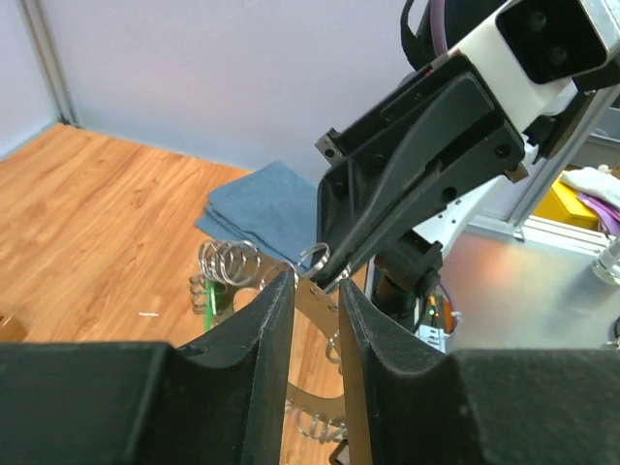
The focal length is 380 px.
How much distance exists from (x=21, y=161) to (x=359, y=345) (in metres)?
0.863

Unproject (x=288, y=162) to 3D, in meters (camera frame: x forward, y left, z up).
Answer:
(0.838, 0.061, 0.163)

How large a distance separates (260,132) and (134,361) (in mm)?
808

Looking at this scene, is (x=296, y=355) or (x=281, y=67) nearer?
(x=296, y=355)

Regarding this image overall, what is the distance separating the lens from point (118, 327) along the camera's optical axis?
1.659 ft

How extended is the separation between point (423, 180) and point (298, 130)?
2.064 ft

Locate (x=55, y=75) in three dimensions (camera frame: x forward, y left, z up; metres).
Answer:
(0.785, 0.547, 0.338)

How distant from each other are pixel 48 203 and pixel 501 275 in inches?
32.10

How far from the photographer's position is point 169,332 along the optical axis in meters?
0.512

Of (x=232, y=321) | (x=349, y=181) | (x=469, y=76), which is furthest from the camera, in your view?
(x=349, y=181)

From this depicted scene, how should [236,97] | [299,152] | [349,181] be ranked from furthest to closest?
[299,152], [236,97], [349,181]

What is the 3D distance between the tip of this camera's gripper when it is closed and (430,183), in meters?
0.081

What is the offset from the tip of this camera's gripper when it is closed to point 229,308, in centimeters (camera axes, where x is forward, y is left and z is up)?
(4.7, 4.4, -1.9)

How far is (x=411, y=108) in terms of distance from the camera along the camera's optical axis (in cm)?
19.8

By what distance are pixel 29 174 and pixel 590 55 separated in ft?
2.737

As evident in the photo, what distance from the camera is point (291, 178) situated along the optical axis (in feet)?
2.487

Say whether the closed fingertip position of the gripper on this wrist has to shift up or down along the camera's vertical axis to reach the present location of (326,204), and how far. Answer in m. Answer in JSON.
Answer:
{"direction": "up", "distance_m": 0.036}

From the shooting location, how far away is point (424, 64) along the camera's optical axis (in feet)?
0.841

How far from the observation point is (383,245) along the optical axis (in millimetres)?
183

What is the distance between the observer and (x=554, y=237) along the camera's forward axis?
2.616 feet

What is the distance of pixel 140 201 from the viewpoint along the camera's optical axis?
68.3 centimetres

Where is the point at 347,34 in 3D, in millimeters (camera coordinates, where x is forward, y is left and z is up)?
(642, -53, 344)

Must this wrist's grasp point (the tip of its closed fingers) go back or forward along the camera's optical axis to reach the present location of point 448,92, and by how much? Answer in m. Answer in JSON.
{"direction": "forward", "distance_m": 0.025}

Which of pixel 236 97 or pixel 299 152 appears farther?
pixel 299 152

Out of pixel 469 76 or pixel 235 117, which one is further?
pixel 235 117

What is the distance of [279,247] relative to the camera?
2.067 ft

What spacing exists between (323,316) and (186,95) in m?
0.736
